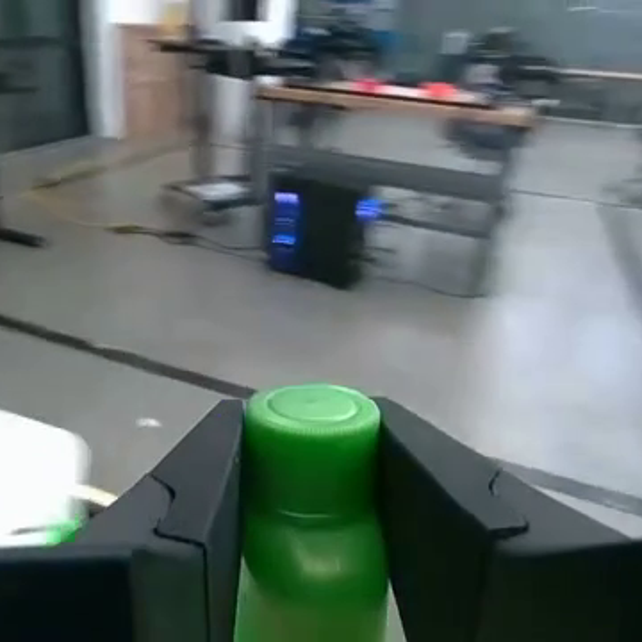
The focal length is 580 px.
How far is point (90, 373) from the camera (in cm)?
204.3
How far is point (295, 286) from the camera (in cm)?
280.8
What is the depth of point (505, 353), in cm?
234.2
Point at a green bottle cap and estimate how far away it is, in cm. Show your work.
Pixel: (311, 427)
Endpoints: (312, 386), (312, 514)
Span in the image = 514 − 386 = 128 px
Physical span ≈ 2.1 cm
Distance from the camera = focal length × physical span / span in the image = 580 × 2.1 / 128 = 9.5 cm
